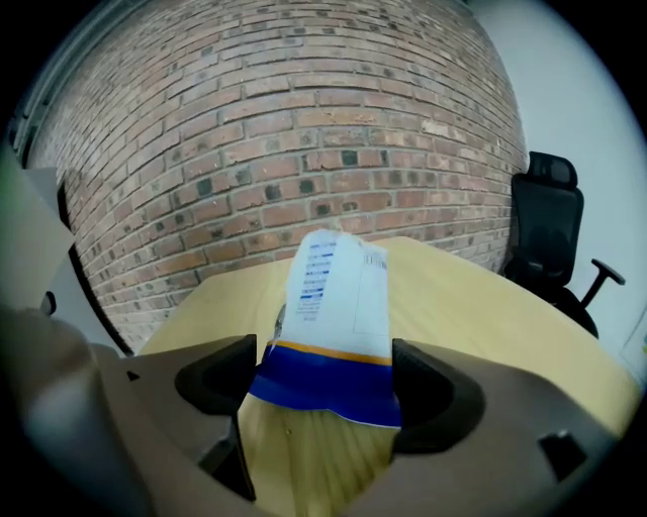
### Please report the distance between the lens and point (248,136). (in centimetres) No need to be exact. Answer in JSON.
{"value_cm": 28}

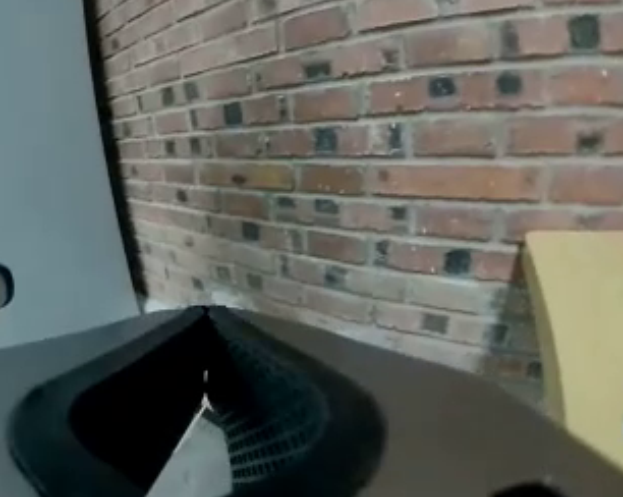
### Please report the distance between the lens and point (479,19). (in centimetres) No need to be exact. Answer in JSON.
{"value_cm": 32}

